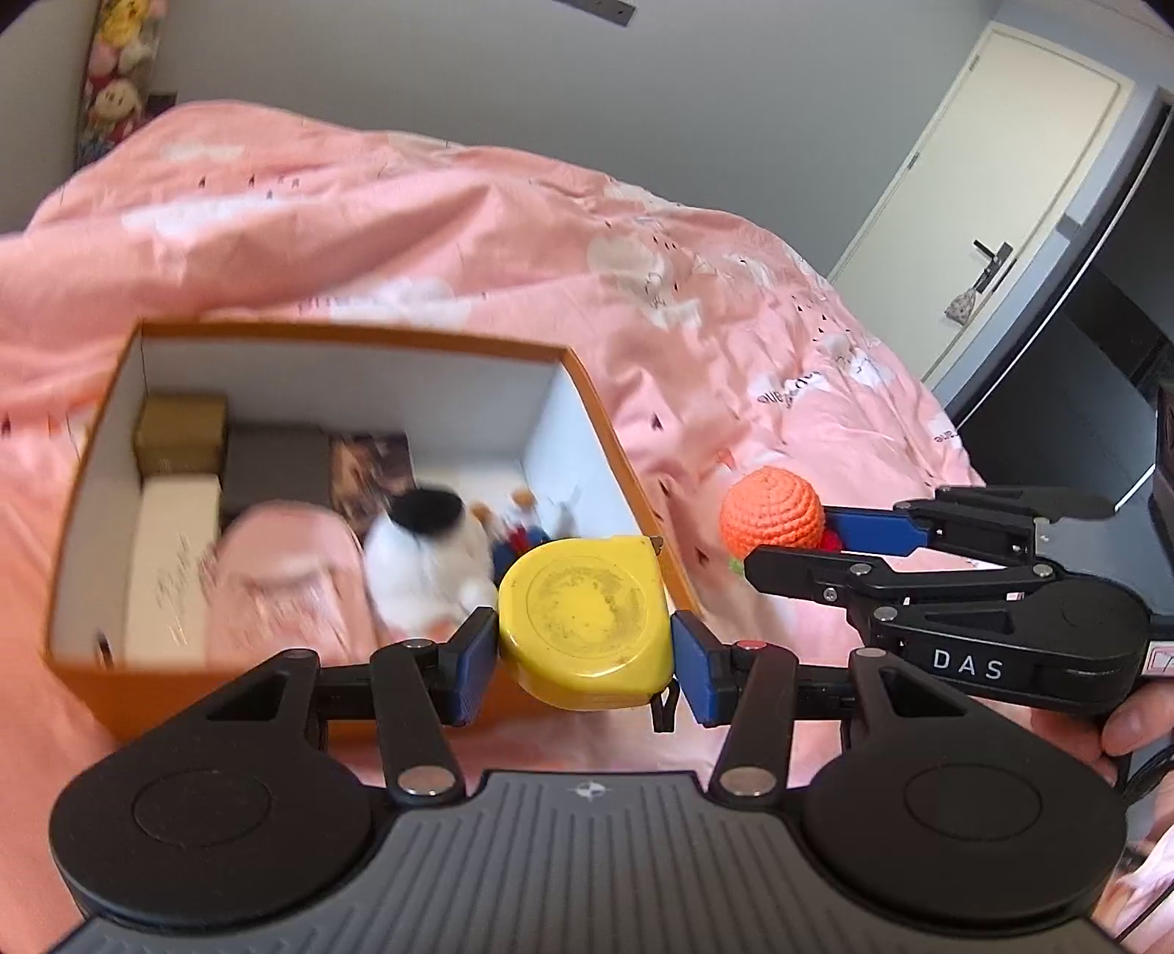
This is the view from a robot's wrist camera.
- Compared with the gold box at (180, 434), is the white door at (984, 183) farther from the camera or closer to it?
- farther
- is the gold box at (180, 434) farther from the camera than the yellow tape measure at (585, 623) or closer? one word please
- farther
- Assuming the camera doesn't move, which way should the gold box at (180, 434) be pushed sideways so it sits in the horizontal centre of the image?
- right
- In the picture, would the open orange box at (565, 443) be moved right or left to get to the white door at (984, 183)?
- right
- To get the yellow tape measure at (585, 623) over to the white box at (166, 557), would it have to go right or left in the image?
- left
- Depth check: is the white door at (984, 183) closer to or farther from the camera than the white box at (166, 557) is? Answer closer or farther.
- farther
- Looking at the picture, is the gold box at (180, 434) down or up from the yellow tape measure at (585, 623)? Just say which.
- up
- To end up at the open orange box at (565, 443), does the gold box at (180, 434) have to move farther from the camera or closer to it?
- farther
